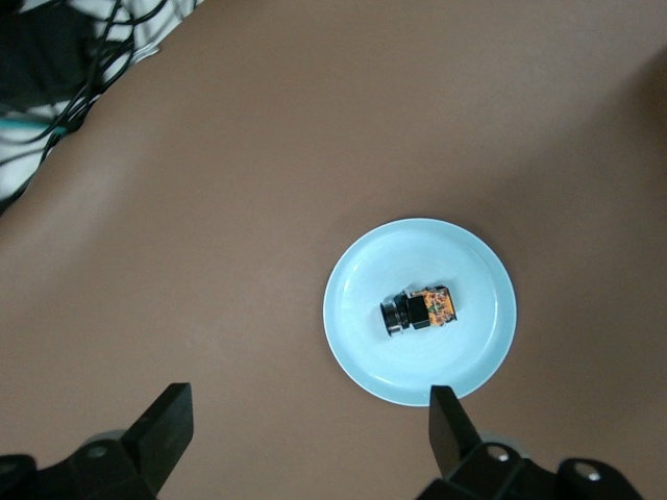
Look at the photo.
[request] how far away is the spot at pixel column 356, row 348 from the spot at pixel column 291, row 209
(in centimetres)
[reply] 15.8 centimetres
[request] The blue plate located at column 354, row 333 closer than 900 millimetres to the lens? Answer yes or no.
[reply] yes
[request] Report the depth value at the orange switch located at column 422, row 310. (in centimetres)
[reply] 37.8 centimetres
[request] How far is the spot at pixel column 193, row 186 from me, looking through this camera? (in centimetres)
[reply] 42.9 centimetres
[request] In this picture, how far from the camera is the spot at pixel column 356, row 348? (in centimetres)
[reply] 41.2 centimetres
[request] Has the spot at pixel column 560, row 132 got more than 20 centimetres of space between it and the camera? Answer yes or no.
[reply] yes
